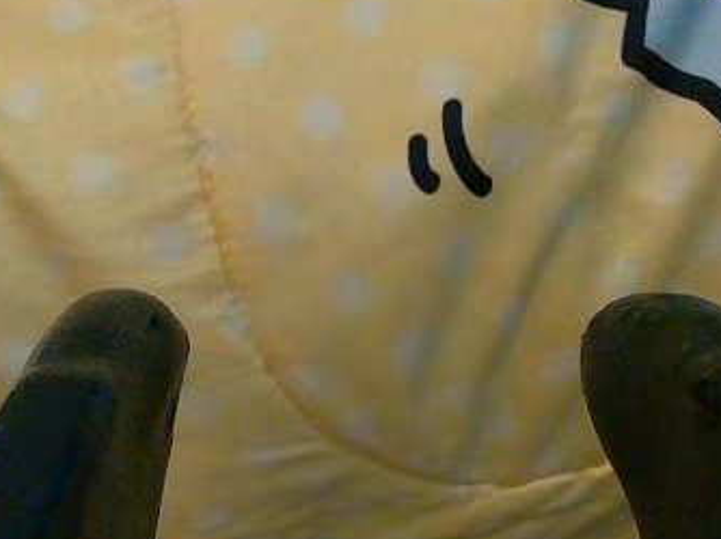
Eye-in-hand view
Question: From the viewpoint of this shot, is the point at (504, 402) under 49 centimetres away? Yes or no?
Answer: Yes.

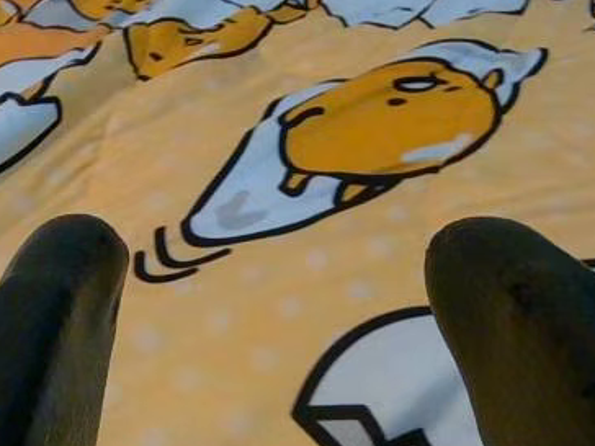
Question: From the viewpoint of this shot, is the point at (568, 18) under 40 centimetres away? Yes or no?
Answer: No.

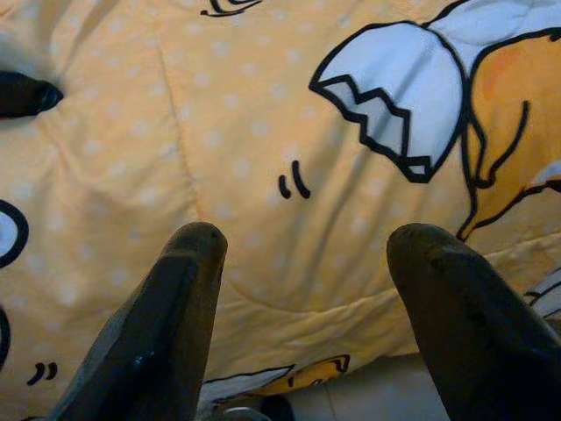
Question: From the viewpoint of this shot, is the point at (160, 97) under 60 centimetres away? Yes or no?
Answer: Yes.

